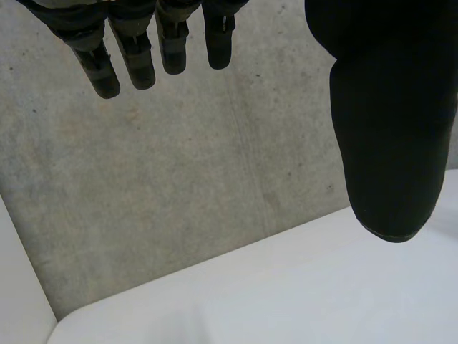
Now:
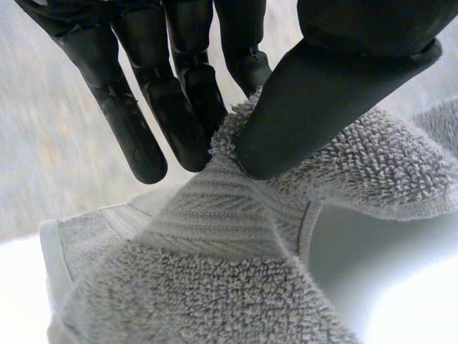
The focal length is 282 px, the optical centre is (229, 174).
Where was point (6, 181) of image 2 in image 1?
[117, 245]
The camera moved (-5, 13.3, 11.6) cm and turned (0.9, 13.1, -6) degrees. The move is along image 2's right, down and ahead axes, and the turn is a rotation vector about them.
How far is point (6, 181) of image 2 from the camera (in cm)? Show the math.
In image 1: (117, 245)
Lens distortion: small
Without the rotation = (117, 245) rotated by (-0.9, -13.1, 6) degrees = (24, 242)
Parallax in y = 242 − 181 = 61 px
Pixels from centre = 242 − 174 = 68 px
Depth = (focal length × move down − pixels from centre × move ahead) / parallax = (282 × 13.3 − 68 × 11.6) / 61 = (3750.6 − 788.8) / 61 = 2961.8 / 61 = 48.6 cm
